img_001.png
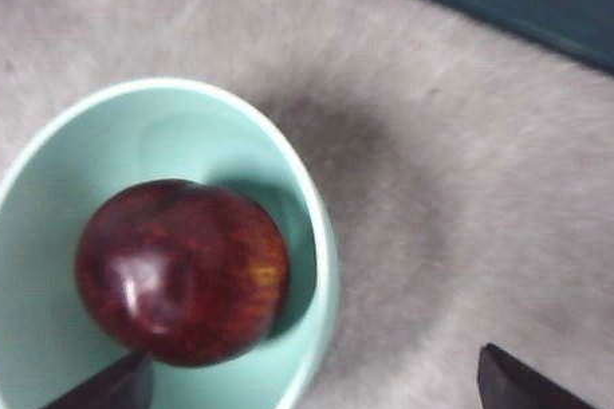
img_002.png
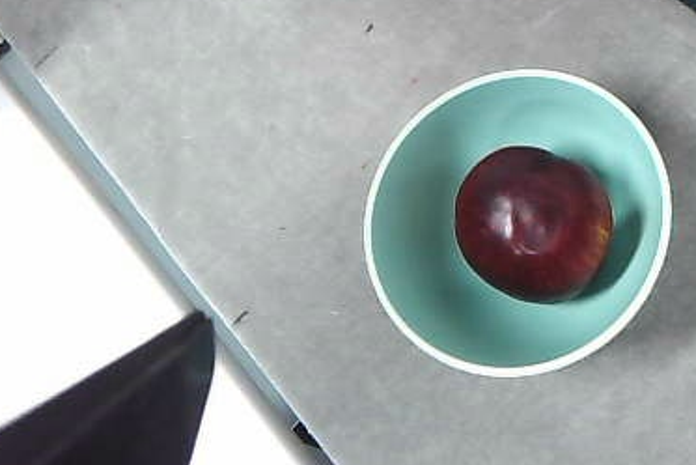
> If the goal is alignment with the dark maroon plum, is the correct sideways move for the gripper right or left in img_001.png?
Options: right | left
left
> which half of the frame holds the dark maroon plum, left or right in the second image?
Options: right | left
right
